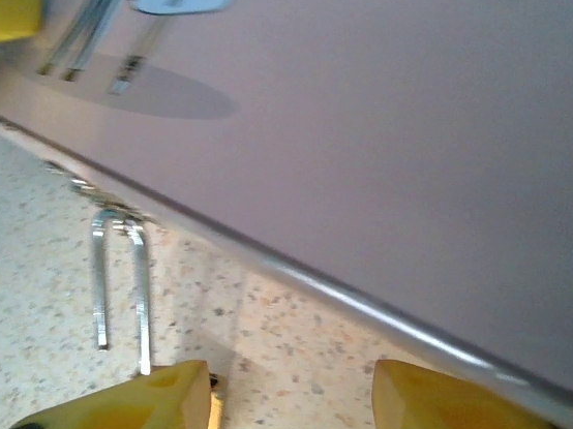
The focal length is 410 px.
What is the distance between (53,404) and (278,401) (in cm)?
11.6

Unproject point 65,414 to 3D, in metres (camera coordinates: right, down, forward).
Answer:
(-0.037, 0.034, 0.066)

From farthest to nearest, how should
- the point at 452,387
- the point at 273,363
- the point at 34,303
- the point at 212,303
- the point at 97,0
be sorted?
1. the point at 34,303
2. the point at 212,303
3. the point at 273,363
4. the point at 97,0
5. the point at 452,387

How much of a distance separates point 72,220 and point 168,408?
0.618 ft

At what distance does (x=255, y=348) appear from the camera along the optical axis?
0.14m

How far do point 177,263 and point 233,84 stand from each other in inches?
4.53

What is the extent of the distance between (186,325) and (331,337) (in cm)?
6.3

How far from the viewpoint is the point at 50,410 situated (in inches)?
2.67

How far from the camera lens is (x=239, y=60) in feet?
0.27

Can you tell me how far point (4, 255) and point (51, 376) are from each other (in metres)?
0.10

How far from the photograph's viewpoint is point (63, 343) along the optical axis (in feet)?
0.63

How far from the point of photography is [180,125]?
0.08 m

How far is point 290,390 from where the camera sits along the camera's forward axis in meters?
0.13

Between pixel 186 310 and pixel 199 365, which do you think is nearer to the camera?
pixel 199 365

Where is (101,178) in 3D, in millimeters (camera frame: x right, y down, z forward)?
(-39, -8, 86)

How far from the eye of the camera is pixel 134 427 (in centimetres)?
7.2

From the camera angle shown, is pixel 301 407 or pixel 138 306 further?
pixel 138 306

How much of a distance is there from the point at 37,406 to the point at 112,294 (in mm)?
63

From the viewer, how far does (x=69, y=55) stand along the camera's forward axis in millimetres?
110

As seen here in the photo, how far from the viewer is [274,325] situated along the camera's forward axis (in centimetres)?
14.5

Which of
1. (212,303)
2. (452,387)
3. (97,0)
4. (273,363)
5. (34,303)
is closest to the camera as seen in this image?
(452,387)

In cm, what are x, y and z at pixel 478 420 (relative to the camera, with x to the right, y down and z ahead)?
(3.4, 3.6, 7.0)
